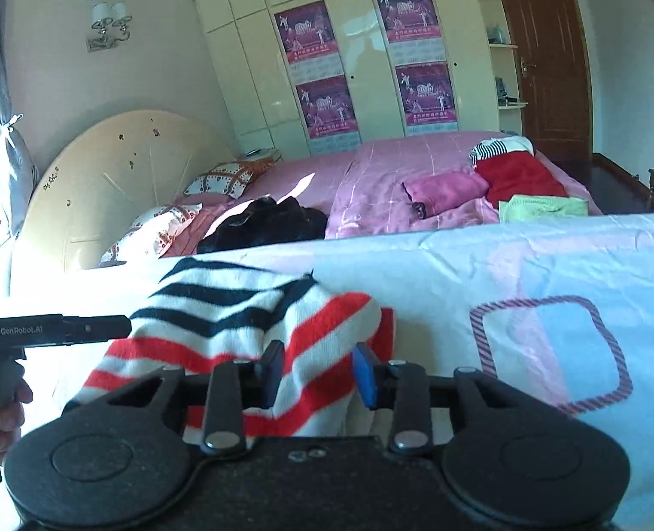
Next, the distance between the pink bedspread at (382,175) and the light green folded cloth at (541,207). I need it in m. 0.63
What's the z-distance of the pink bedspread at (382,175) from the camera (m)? 1.20
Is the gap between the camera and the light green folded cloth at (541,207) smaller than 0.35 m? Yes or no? No
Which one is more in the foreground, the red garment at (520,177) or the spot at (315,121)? red garment at (520,177)
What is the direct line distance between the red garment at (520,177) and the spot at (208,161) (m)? 1.86
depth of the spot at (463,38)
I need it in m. 1.67
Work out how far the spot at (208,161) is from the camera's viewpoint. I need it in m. 2.00
